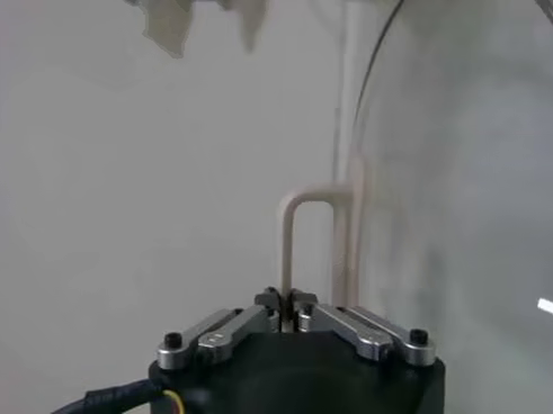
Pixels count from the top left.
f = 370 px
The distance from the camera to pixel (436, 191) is 24.4 cm.
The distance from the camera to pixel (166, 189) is 60.1 cm.
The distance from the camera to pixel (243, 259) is 62.7 cm.
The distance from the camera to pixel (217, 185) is 60.1 cm.
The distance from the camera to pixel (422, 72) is 26.7 cm.
